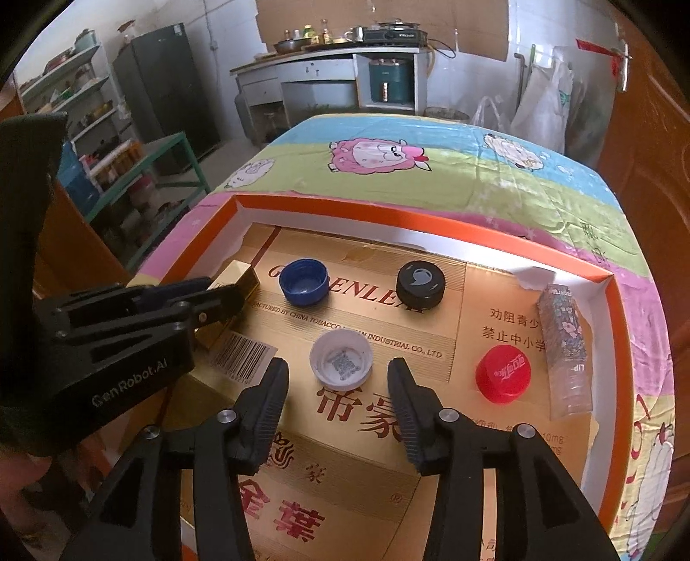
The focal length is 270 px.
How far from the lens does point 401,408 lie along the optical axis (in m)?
0.094

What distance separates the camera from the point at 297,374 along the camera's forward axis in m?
0.133

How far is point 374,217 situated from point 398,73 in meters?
1.491

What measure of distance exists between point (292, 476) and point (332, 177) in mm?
258

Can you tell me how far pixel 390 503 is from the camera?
9.3 centimetres

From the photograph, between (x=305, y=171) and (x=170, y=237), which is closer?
(x=170, y=237)

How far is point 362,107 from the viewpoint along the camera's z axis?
1269 mm

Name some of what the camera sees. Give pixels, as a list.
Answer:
- orange tray (615,302)

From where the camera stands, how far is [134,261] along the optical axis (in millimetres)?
1057

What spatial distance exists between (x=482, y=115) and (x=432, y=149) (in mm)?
853

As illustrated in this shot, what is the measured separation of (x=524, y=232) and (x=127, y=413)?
33.3cm

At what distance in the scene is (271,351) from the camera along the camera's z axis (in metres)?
0.143

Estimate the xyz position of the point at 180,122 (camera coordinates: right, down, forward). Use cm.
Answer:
(-141.0, -153.6, 167.2)

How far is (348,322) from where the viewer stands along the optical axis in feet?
0.492

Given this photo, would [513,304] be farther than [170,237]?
No

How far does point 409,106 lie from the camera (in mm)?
1179

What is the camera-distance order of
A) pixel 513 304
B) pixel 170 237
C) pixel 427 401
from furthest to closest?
pixel 170 237 → pixel 513 304 → pixel 427 401

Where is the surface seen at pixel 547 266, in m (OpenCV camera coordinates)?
(0.135, -0.019, 0.135)
